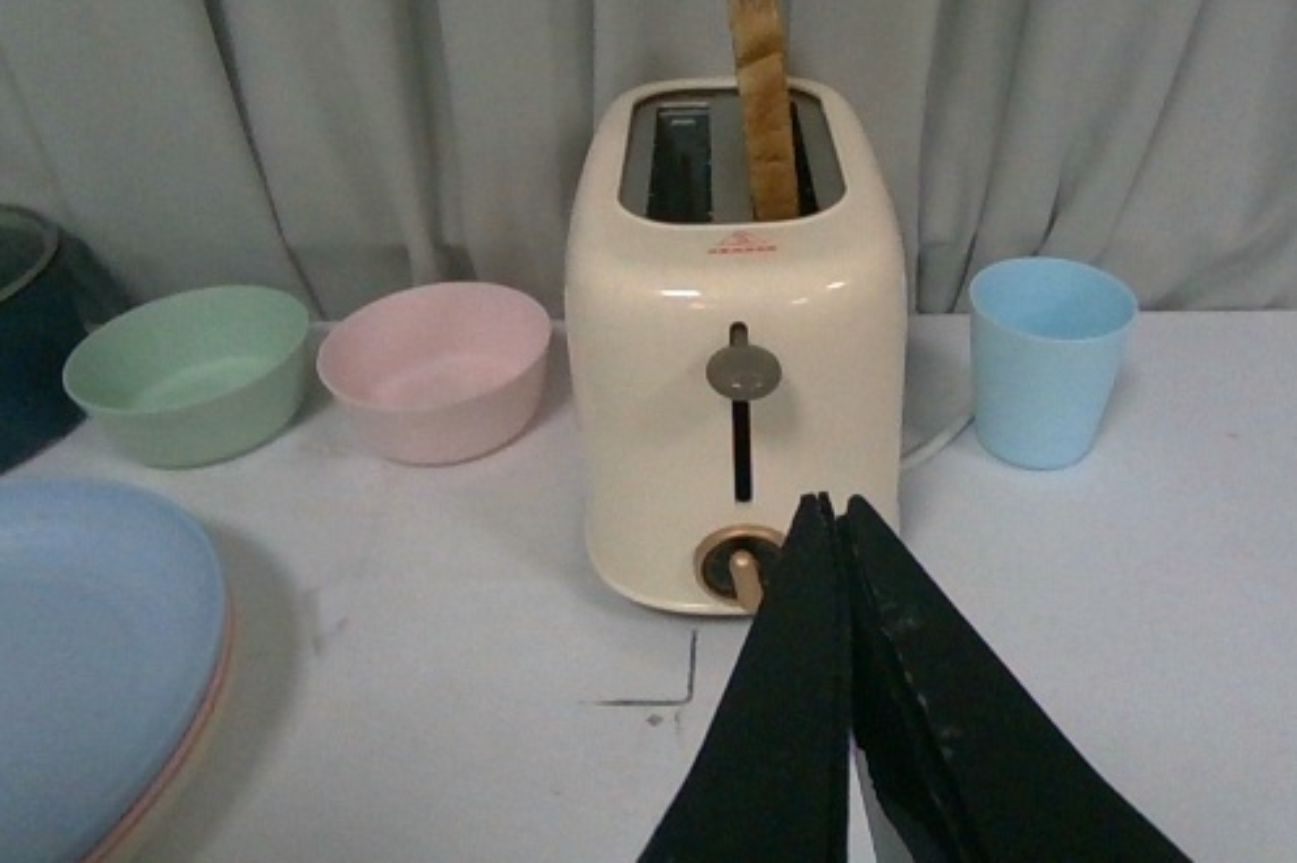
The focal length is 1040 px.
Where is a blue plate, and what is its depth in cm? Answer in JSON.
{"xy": [45, 610], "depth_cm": 42.4}
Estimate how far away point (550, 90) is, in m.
0.522
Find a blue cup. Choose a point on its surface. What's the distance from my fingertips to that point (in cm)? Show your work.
Where the fingertips would meet: at (789, 515), depth ≈ 10.0 cm
Blue cup: at (1023, 419), depth ≈ 48.2 cm
Forward = object depth - fingertip depth = 48.2 - 10.0 = 38.2 cm
Right of the fingertips ≈ 13.9 cm
Down from the fingertips ≈ 4.1 cm
Total distance = sqrt(forward^2 + right^2 + down^2) = sqrt(38.2^2 + 13.9^2 + 4.1^2) = 40.9 cm
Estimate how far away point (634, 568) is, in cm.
40.3
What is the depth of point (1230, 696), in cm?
39.0
